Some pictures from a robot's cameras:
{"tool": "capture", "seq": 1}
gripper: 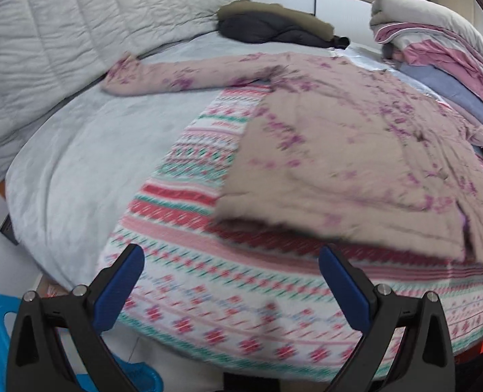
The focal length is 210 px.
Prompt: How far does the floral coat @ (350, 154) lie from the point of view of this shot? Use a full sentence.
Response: The depth of the floral coat @ (350, 154) is 21.4 cm.

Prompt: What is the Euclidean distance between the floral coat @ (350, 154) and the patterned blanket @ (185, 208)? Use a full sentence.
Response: The Euclidean distance from the floral coat @ (350, 154) to the patterned blanket @ (185, 208) measures 19.0 cm.

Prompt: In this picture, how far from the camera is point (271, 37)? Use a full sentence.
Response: Looking through the camera, point (271, 37) is about 64.0 cm away.

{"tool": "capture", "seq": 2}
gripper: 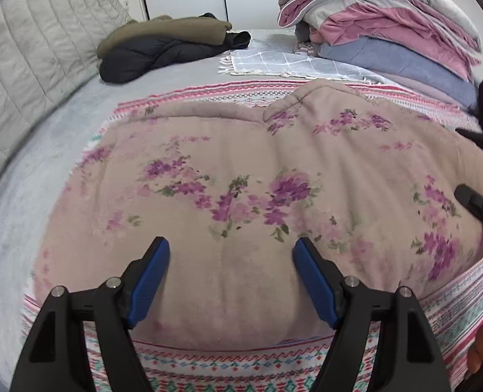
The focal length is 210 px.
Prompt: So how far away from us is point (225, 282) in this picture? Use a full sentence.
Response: Relative to the camera, point (225, 282) sits at a depth of 11.7 cm.

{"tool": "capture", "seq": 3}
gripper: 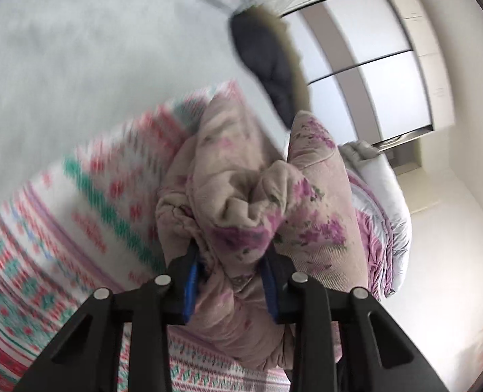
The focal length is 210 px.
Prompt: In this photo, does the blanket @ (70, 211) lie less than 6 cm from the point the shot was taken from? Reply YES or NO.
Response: NO

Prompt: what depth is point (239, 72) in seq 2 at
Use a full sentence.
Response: Point (239, 72) in seq 2 appears at a camera distance of 47.8 cm.

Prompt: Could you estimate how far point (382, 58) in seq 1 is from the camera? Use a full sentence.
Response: From where the picture was taken, point (382, 58) in seq 1 is about 60.7 cm away.

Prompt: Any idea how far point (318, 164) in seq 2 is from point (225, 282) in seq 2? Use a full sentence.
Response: Between point (318, 164) in seq 2 and point (225, 282) in seq 2, the distance is 12.4 cm.

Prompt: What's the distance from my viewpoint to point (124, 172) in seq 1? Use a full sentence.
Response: The z-distance from the camera to point (124, 172) in seq 1 is 23.1 cm.

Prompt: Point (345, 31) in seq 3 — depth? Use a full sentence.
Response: The estimated depth of point (345, 31) in seq 3 from the camera is 133.9 cm.

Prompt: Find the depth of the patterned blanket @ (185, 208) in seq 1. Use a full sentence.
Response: The z-distance from the camera to the patterned blanket @ (185, 208) in seq 1 is 18.5 cm.

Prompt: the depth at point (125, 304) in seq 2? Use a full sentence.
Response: From the lens, point (125, 304) in seq 2 is about 6.0 cm away.

